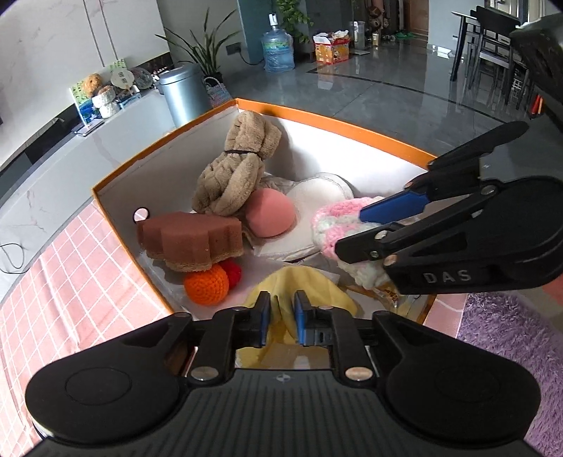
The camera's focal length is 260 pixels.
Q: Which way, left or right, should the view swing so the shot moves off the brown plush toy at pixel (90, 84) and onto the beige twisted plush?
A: right
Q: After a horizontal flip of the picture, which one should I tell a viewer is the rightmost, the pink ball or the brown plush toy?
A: the brown plush toy
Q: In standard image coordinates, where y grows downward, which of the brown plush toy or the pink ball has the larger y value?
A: the pink ball
